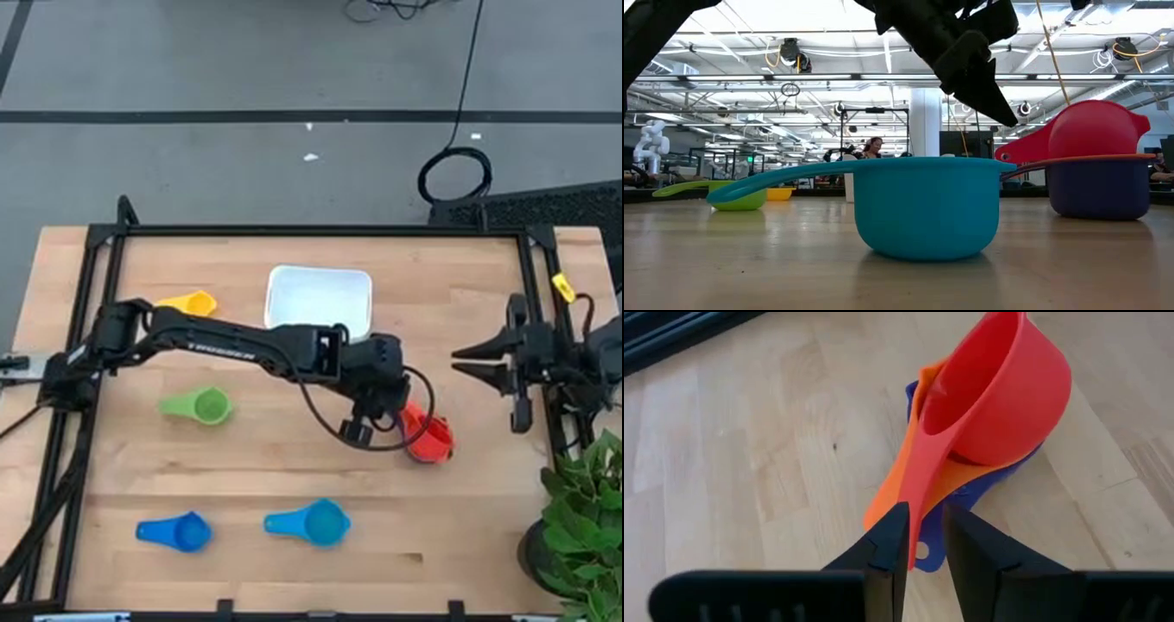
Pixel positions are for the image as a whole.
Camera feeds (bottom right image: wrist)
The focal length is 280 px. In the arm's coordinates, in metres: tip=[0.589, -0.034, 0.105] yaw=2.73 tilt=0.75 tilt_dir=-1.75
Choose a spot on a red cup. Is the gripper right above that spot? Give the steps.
Red cup: pixel (993, 390)
Where the gripper would land: (944, 546)
Gap right in the picture: about 0.031 m
Gap up in the picture: about 0.049 m
Picture right, in the arm's axes = (cos(yaw), sin(yaw)) = (cos(2.73), sin(2.73)) = (-0.916, 0.400)
Picture up, in the arm's axes = (-sin(yaw), cos(yaw)) = (-0.400, -0.916)
Move = gap right * picture right + gap up * picture up = 0.031 * (-0.916, 0.400) + 0.049 * (-0.400, -0.916) = (-0.048, -0.032) m
New position = tip + move = (0.589, -0.034) + (-0.048, -0.032) = (0.541, -0.066) m
Length of the move = sqrt((-0.048)^2 + (-0.032)^2) = 0.058 m
Lined up (within 0.02 m)? 0.058 >= 0.02, so no
